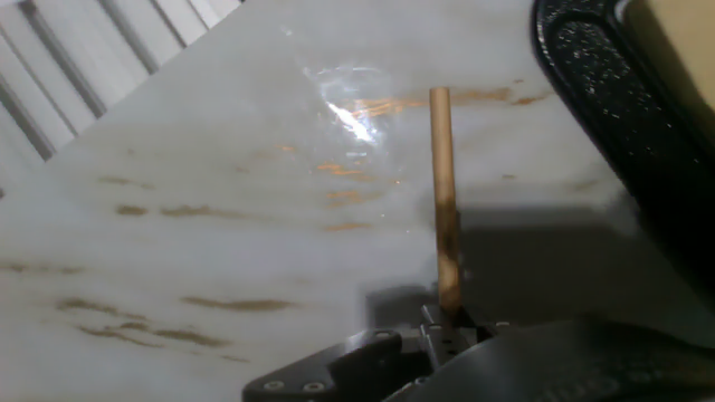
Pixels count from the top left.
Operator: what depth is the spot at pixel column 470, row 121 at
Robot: Roughly 312 mm.
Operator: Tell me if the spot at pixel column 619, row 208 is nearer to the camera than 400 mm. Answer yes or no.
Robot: Yes
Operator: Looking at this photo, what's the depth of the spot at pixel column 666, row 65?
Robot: 280 mm, roughly.
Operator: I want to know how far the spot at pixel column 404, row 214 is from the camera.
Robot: That's 320 mm.
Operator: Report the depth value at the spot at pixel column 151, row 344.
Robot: The spot at pixel column 151, row 344 sits about 336 mm away.
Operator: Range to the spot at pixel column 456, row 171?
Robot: The spot at pixel column 456, row 171 sits about 316 mm away.
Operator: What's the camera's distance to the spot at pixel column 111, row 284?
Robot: Somewhere near 334 mm.
